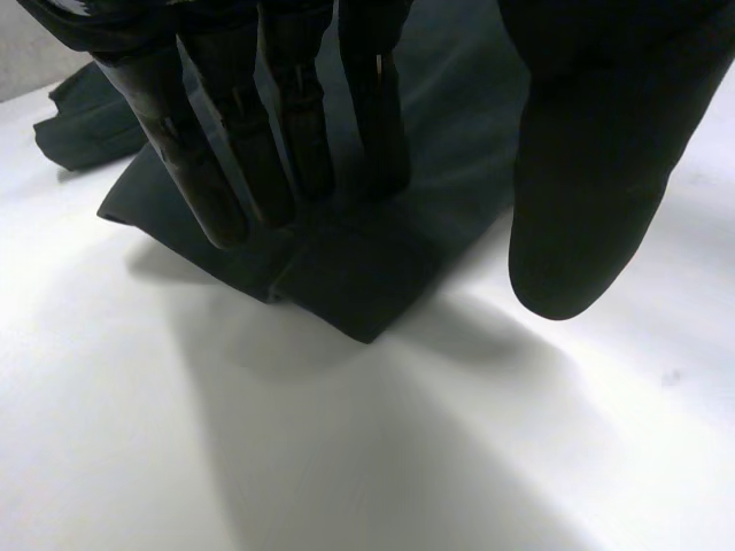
1. Along the camera's depth axis, how much farther is the surface at (455,385) than the surface at (409,501)?
My estimate is 2.1cm.
2. Which is more close to camera, the surface at (192,364) or the surface at (185,470)?
Going with the surface at (185,470).
3. How far is the surface at (409,501) to the surface at (310,452)?
Estimated: 3.3cm.
4. From where this photo was taken, how far away is the surface at (310,452)?
The depth is 13.5cm.
5. Which one is closer to the lens, the surface at (423,449) or the surface at (280,385), in this image?
Looks like the surface at (423,449).
